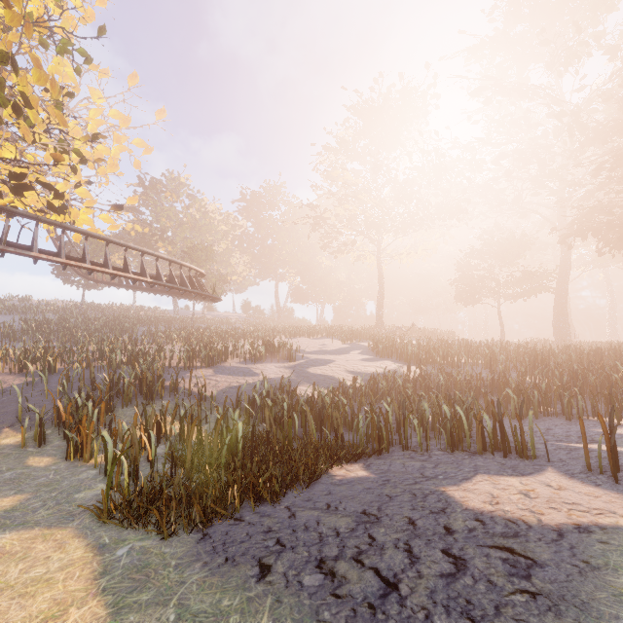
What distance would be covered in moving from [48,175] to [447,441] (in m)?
17.0

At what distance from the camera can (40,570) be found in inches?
131

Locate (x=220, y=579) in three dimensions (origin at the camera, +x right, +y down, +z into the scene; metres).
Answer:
(-0.90, 2.67, 3.10)

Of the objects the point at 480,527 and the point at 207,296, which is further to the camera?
the point at 207,296

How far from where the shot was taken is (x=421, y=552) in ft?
11.3

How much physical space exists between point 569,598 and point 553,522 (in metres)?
1.51

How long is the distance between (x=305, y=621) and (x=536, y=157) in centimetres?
3737

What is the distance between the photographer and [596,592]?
9.12ft

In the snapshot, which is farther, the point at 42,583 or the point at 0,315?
the point at 0,315

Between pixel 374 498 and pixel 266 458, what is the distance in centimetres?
224

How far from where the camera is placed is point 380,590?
288cm

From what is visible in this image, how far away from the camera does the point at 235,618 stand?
8.57ft

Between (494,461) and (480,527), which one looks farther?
(494,461)

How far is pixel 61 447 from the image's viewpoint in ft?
26.1

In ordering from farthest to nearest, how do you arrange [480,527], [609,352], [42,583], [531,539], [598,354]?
[609,352] > [598,354] > [480,527] > [531,539] > [42,583]

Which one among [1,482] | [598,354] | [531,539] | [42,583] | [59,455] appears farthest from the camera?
[598,354]

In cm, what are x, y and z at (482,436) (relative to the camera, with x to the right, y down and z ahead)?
(390, 286, 711)

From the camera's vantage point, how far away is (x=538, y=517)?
161 inches

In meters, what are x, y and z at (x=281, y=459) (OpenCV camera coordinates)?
(-0.58, 2.92, 6.12)

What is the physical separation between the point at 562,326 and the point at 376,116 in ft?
97.6

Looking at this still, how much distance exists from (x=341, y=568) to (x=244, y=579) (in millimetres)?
972

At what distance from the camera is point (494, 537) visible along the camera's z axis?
12.0ft

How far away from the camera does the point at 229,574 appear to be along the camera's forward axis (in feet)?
10.4
